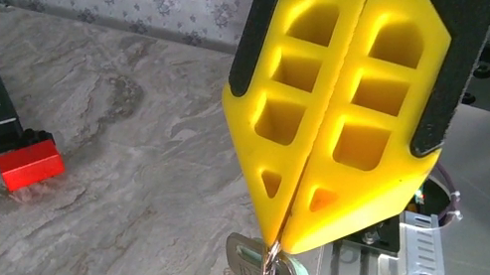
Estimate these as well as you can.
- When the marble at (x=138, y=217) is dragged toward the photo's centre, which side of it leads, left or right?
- right
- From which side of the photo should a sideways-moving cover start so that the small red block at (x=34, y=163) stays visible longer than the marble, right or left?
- right
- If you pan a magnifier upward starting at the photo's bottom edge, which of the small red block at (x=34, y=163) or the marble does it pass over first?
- the marble
